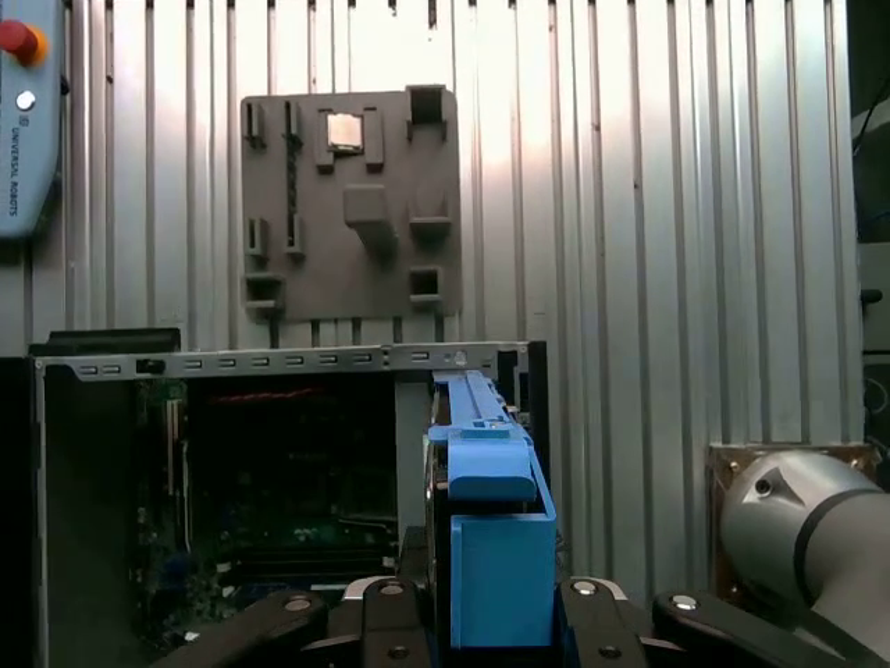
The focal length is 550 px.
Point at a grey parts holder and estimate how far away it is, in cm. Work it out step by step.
Position in the image: (351, 174)
Endpoints: (347, 94), (354, 317)
Span in the image = sqrt((354 - 347)^2 + (317 - 94)^2) = 223 px
Actual span: about 21.6 cm
Depth = focal length * actual span / span in the image = 550 * 21.6 / 223 = 53.3 cm
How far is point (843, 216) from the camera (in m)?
0.545
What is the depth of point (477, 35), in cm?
54.6
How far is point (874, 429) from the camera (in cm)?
134.4
